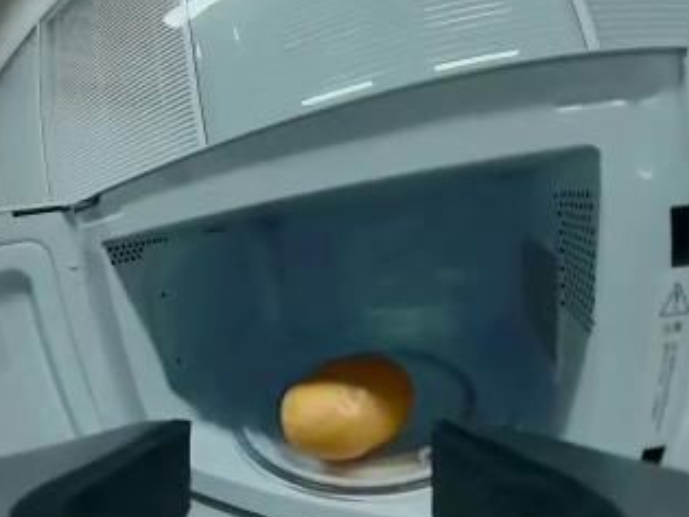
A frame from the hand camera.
Question: width of the food? Roughly is fine. Don't use digits.
Answer: Nine centimetres.

Question: Please report the distance between the lens and the turntable plate. Roughly is fine. Don't use digits.
Answer: Nineteen centimetres.

